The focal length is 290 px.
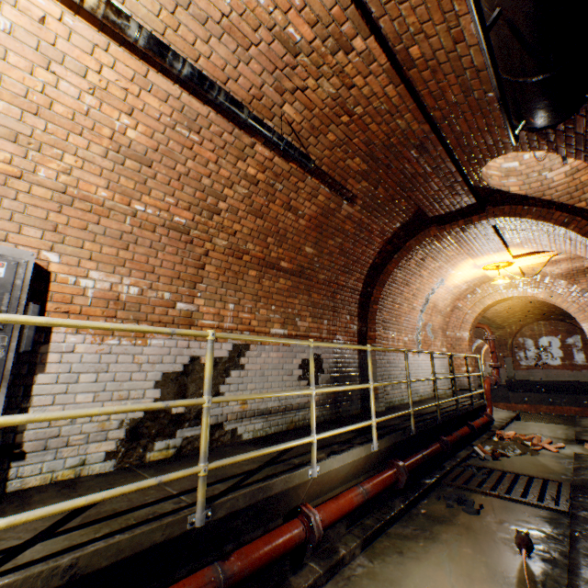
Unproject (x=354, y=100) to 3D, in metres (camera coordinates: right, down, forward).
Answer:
(0.65, -2.09, 3.18)

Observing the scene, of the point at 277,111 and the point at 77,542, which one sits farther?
the point at 277,111

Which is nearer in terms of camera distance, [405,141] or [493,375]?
[405,141]

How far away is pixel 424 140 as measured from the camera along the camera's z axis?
12.3 feet

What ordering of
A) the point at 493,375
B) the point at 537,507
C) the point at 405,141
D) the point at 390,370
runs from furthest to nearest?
the point at 493,375
the point at 390,370
the point at 537,507
the point at 405,141

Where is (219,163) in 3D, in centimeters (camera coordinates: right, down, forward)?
(-89, -156, 351)

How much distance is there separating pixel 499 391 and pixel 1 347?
24.8 meters

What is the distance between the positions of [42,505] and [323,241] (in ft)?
15.1

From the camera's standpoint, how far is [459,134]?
375 centimetres

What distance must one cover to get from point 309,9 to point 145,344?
3.49 metres

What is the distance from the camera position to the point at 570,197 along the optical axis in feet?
14.5

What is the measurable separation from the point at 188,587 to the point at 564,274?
11067mm

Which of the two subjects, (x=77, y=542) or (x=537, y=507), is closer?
(x=77, y=542)

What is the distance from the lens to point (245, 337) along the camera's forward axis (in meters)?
2.58

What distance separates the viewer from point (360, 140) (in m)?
3.73

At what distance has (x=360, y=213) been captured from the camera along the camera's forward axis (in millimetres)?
5223

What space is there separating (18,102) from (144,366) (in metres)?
2.58

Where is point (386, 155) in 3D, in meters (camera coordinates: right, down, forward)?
(1.26, -1.89, 4.02)

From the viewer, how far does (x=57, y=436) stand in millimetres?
2635

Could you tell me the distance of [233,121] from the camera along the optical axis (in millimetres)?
3268

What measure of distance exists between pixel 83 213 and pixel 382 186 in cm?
413

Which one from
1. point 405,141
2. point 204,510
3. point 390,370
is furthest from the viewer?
point 390,370

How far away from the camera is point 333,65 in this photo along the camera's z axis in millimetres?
2807
